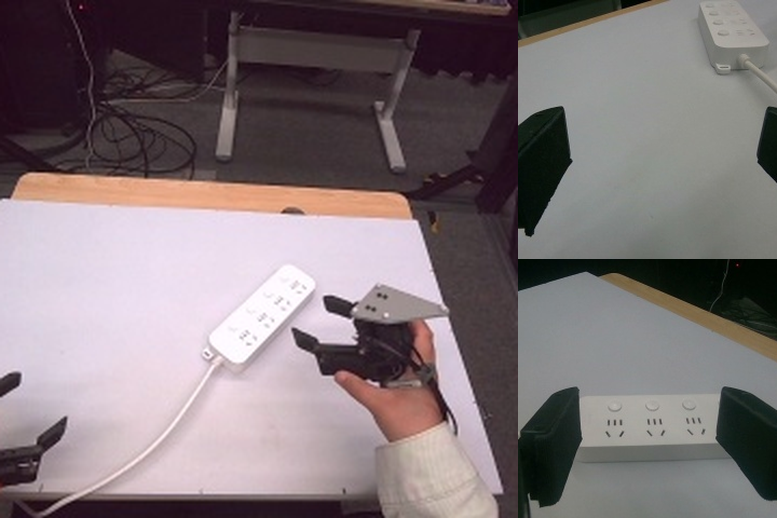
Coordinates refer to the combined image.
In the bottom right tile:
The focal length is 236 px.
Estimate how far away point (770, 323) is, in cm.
180.2
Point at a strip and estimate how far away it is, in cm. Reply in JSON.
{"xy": [649, 426], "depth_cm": 24.1}
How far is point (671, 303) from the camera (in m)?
0.515
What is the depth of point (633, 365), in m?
0.358
